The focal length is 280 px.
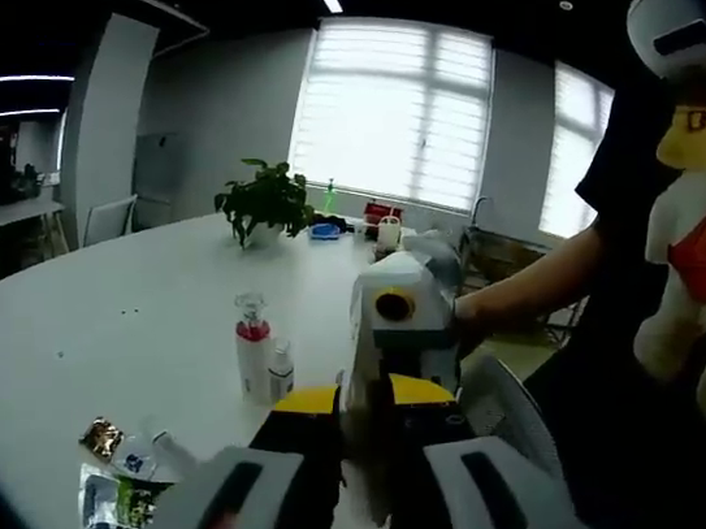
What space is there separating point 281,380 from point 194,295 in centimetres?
42.5

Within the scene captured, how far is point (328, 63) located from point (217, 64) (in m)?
1.37

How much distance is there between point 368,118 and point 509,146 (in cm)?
130.9

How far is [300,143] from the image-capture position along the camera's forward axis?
244.2 centimetres

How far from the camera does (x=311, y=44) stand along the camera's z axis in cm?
207.0

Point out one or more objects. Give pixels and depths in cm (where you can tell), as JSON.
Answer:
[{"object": "small white bottle", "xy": [280, 371], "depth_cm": 32.4}, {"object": "white table", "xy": [102, 332]}, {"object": "red collar", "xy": [251, 329], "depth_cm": 33.1}, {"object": "potted plant", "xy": [265, 202], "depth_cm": 92.8}]

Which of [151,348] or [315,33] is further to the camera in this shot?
[315,33]

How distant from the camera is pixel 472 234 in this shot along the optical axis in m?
2.00

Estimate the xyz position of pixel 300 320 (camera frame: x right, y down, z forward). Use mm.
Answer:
(-119, 129, 615)

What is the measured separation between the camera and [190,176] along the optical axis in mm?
2663

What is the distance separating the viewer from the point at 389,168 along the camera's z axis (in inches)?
92.87

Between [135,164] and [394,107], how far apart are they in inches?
136.11

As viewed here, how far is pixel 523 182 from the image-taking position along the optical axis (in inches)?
81.06

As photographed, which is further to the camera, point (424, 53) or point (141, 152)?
point (141, 152)

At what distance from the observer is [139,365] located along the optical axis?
0.35 m

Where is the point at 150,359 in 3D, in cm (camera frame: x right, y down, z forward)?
(-36.1, 17.4, 37.0)

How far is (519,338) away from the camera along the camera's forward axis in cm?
216.4

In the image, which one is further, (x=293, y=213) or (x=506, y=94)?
(x=506, y=94)
